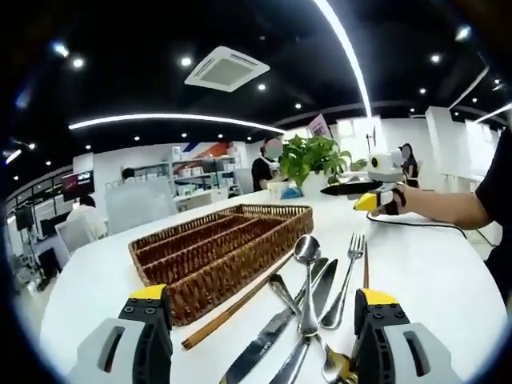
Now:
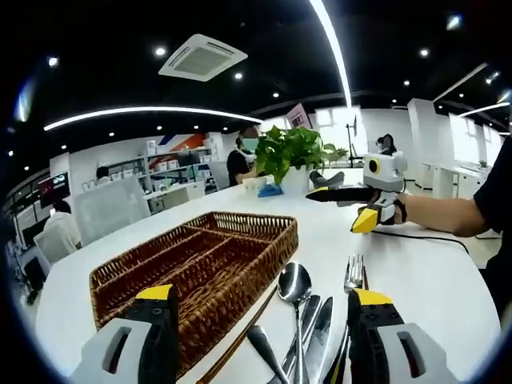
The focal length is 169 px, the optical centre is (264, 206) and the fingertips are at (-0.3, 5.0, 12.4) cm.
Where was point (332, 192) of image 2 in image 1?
[342, 186]
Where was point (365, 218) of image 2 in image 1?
[365, 199]
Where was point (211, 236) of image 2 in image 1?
[241, 219]
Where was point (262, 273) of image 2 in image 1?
[283, 239]
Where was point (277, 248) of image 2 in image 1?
[295, 224]
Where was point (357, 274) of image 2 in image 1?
[359, 247]
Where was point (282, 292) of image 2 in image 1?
[297, 254]
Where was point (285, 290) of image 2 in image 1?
[298, 252]
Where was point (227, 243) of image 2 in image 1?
[255, 221]
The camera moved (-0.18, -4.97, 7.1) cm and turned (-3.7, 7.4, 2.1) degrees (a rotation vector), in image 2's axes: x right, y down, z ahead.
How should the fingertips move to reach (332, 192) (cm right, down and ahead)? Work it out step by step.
Match in image 1: (342, 186)
Lens distortion: too large to triangulate
Depth ≈ 30.9 cm
Right of the camera ≈ 13.1 cm
Down from the camera ≈ -2.7 cm
Offset = (right, down, depth) − fingertips = (13.1, -2.7, 30.9) − (-0.3, 5.0, 12.4) = (13.4, -7.7, 18.5) cm
If I closed now, would that point be between the fingertips? no
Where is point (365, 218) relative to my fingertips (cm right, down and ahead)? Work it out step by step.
Match in image 1: (365, 199)
Lens distortion: too large to triangulate
Depth ≈ 19.5 cm
Right of the camera ≈ 13.3 cm
Down from the camera ≈ 1.7 cm
Offset = (right, down, depth) − fingertips = (13.3, 1.7, 19.5) − (-0.3, 5.0, 12.4) = (13.6, -3.3, 7.1) cm
If I closed now, would that point be between the fingertips? no
